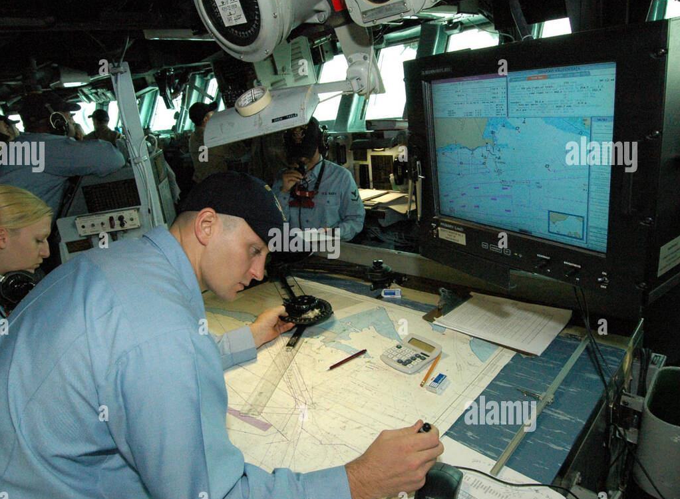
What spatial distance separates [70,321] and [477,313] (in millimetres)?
1342

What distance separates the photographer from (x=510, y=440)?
1.13 m

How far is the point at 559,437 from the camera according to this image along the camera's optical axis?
1.13 meters

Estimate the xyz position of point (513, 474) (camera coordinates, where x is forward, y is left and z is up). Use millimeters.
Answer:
(1031, -388, -508)

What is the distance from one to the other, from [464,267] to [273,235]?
73 cm

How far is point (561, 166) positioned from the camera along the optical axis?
1237mm

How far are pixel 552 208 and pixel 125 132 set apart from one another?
8.06 ft

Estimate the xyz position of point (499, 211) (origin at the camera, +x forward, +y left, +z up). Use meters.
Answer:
(1.44, -0.48, 0.11)

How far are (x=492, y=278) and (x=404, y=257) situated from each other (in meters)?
0.64

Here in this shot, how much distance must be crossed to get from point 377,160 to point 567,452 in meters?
3.32

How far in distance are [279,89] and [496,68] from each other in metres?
0.61

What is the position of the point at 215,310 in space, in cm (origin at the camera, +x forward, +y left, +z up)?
(191, 54, -26)

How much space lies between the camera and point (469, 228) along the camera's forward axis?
1522 mm

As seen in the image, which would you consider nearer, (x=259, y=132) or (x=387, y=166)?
(x=259, y=132)

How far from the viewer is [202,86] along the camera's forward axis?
9713mm

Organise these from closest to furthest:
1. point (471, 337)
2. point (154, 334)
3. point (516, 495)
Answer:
point (154, 334) < point (516, 495) < point (471, 337)

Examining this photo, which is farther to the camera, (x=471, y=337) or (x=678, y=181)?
(x=471, y=337)

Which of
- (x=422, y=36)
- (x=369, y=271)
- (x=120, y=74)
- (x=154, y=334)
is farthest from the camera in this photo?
(x=422, y=36)

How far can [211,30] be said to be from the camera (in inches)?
60.0

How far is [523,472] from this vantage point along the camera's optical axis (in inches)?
40.9

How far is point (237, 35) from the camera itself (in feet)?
4.75

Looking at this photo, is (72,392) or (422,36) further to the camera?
(422,36)

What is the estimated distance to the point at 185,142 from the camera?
8.35m
